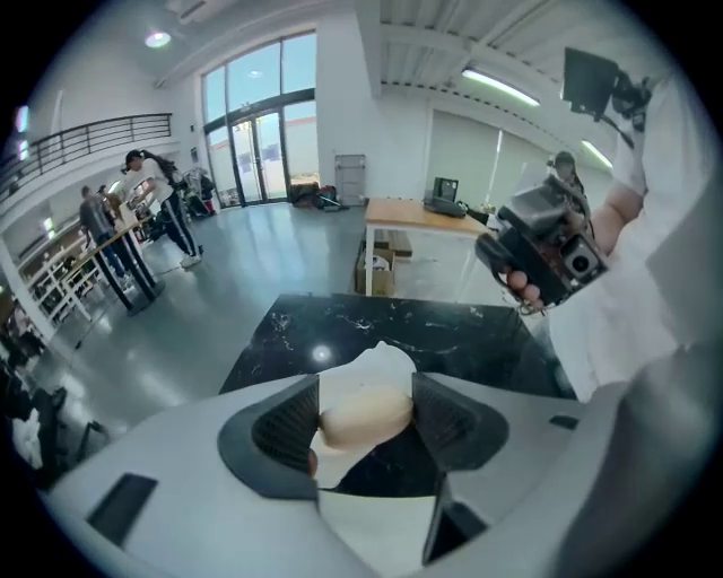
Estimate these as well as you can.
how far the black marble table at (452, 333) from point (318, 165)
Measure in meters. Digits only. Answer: 4.3
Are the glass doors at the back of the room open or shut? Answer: The glass doors look shut.
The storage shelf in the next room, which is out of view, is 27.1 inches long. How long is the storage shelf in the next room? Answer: 27.1 inches
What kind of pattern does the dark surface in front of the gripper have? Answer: It is glossy black with thin, white, marble-like veins.
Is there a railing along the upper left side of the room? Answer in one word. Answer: Yes
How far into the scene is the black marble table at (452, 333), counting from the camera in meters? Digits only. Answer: 0.3
